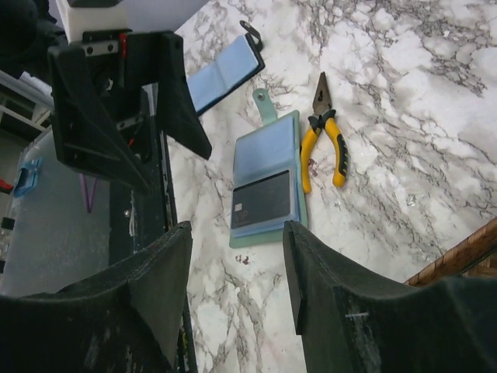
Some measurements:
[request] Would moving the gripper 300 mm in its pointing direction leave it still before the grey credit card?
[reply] no
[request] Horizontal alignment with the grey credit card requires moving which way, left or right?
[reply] right
